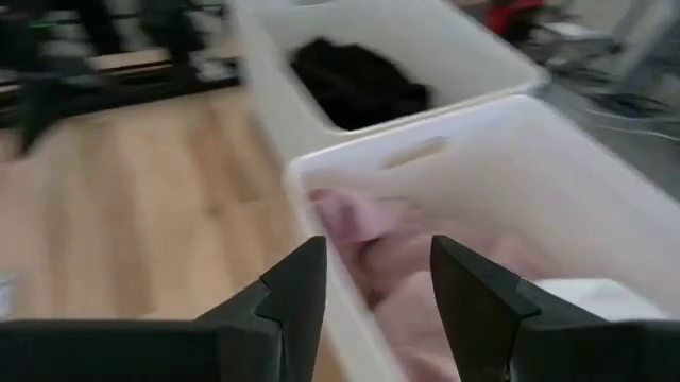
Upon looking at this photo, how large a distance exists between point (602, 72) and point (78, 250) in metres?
3.217

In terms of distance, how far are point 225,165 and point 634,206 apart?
53.1cm

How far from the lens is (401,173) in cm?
36.8

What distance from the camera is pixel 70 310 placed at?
39.6cm

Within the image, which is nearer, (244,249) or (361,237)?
(361,237)

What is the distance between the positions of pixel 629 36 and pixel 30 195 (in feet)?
11.122

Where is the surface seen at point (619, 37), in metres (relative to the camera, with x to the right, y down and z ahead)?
(2.037, -1.142, 2.501)

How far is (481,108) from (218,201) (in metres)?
0.382

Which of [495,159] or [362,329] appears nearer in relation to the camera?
[362,329]

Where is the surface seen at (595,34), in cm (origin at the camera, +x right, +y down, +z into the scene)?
(190.1, -119.3, 255.9)

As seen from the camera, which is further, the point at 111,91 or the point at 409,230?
the point at 111,91

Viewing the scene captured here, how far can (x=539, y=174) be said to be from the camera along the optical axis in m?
0.393

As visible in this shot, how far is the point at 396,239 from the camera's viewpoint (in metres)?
0.346

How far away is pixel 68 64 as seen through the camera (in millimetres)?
380

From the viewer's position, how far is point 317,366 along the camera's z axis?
38.7 centimetres

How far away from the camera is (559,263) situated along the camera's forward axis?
40.2 cm

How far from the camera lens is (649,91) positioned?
238.4cm

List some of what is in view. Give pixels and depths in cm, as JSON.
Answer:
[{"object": "white plastic bin", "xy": [595, 202], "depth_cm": 35.0}]
